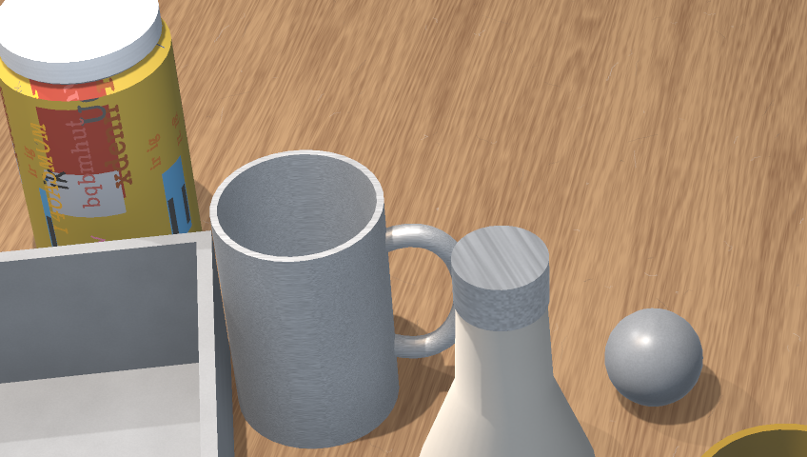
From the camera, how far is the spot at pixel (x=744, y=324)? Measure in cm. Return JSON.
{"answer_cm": 90.9}
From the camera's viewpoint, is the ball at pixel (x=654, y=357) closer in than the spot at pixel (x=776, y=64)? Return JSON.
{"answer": true}
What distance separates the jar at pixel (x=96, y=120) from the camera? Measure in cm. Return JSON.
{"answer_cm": 85.3}
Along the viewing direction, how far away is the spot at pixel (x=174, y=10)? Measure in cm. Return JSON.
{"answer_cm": 113.3}
